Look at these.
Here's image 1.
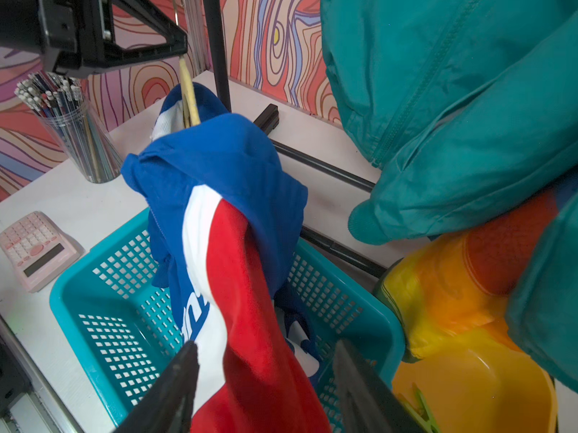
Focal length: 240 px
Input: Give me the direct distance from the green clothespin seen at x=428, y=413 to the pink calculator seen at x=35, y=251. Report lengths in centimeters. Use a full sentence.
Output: distance from the green clothespin seen at x=428, y=413 to the pink calculator seen at x=35, y=251 is roughly 63.7 cm
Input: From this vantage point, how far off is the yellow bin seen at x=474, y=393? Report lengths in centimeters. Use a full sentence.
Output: Along the camera's viewing axis, the yellow bin seen at x=474, y=393 is 35.4 cm out.
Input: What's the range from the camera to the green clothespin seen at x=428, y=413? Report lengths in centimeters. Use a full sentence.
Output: The distance between the camera and the green clothespin seen at x=428, y=413 comes out to 32.8 cm.
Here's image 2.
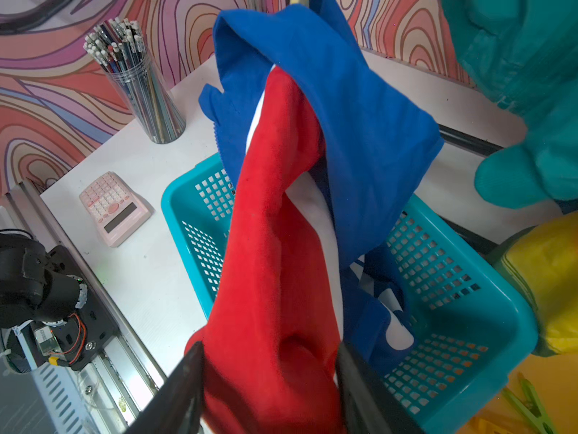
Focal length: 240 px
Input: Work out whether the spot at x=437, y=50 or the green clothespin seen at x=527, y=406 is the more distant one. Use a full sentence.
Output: In terms of distance to the camera, between the spot at x=437, y=50 and the green clothespin seen at x=527, y=406 the larger belongs to the spot at x=437, y=50.
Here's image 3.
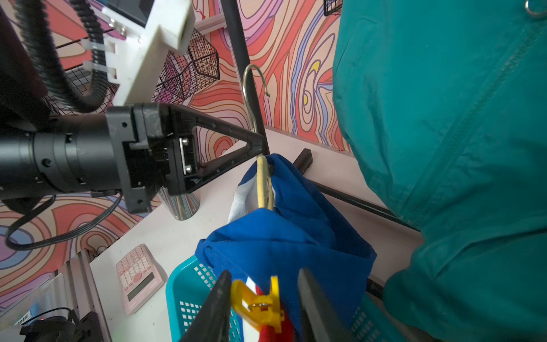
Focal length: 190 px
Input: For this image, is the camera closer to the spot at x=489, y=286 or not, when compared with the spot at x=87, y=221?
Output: yes
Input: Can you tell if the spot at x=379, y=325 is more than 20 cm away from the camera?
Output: yes
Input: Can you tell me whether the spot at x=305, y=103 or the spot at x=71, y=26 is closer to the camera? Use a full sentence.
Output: Between the spot at x=305, y=103 and the spot at x=71, y=26, the lens is nearest to the spot at x=71, y=26.
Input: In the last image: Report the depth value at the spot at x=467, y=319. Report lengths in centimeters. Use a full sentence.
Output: The distance from the camera to the spot at x=467, y=319 is 11.5 cm.
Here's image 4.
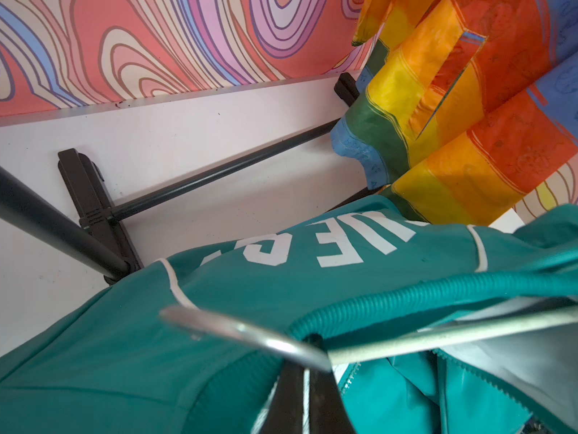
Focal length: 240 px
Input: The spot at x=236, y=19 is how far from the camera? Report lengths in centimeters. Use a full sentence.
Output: Measured from the camera, the spot at x=236, y=19 is 46.4 cm away.
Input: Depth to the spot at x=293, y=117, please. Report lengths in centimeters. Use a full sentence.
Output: The picture puts the spot at x=293, y=117 at a depth of 54.5 cm.
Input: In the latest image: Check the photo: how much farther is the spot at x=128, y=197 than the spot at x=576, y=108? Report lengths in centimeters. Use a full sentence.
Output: Behind the spot at x=576, y=108, at a greater camera distance, sits the spot at x=128, y=197, by 20.8 cm.
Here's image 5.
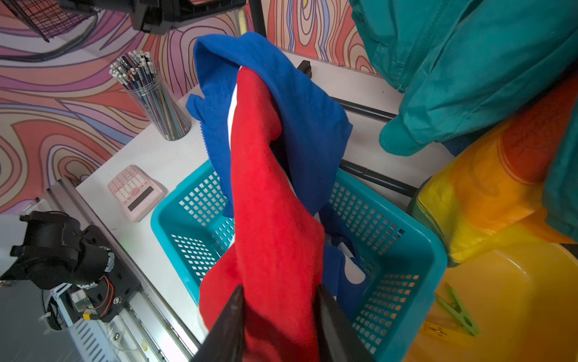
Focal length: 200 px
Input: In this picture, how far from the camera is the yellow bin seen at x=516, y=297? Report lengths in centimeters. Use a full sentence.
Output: The depth of the yellow bin seen at x=516, y=297 is 29.6 cm.
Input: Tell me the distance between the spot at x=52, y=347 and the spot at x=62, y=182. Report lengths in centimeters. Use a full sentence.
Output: Measured in 3D, the distance from the spot at x=52, y=347 to the spot at x=62, y=182 is 36.9 cm.
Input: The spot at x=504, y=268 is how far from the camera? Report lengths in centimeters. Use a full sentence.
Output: As far as I can tell, the spot at x=504, y=268 is 31.5 cm from the camera.
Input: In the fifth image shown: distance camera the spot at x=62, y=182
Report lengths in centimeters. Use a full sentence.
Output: The depth of the spot at x=62, y=182 is 52.8 cm.
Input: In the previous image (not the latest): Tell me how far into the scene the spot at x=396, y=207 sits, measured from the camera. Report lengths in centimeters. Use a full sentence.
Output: The spot at x=396, y=207 lies at roughly 36.5 cm from the camera.
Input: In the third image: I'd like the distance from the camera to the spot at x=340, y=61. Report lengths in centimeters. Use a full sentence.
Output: The spot at x=340, y=61 appears at a camera distance of 24.3 cm.
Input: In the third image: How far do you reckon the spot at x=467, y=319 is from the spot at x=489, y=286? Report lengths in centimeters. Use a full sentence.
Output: Measured point to point, the spot at x=467, y=319 and the spot at x=489, y=286 are 3.4 cm apart.
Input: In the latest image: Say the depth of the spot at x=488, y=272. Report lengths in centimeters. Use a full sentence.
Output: Looking through the camera, the spot at x=488, y=272 is about 31.5 cm away.
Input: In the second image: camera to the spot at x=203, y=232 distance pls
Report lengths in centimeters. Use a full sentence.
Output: The z-distance from the camera to the spot at x=203, y=232 is 35.5 cm.
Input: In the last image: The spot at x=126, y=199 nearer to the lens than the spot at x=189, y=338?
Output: no
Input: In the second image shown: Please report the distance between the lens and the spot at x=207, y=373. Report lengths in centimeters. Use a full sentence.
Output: The camera sees the spot at x=207, y=373 at a depth of 7.9 cm.
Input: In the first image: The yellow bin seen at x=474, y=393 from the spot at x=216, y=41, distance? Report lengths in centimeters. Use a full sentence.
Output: A straight line from the yellow bin seen at x=474, y=393 to the spot at x=216, y=41 would be 58.1 cm long.
